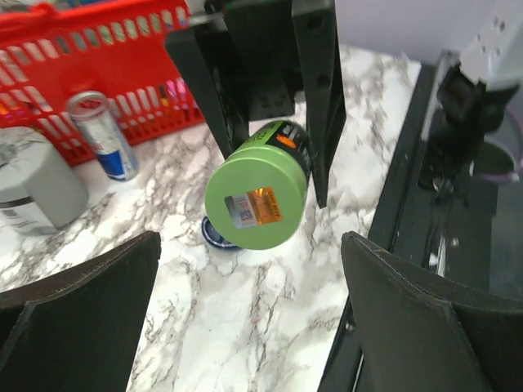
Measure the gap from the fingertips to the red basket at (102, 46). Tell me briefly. The distance from the fingertips to the red basket at (102, 46) is 37.4cm.
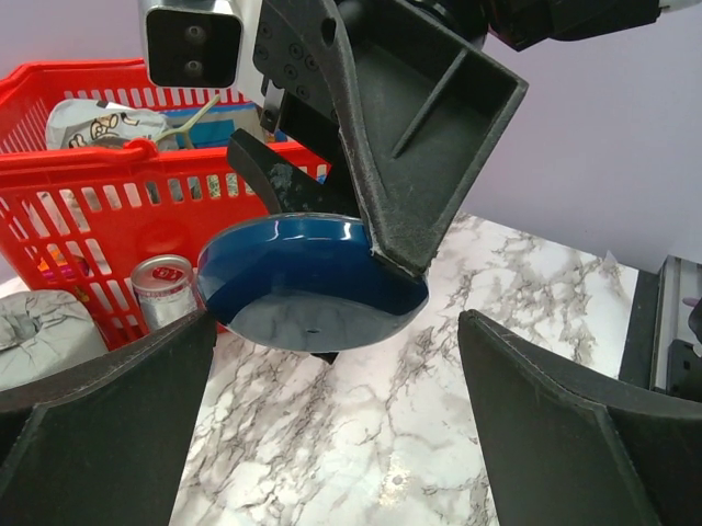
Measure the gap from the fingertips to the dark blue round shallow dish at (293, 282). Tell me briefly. The distance from the fingertips to the dark blue round shallow dish at (293, 282) is 4.1cm.
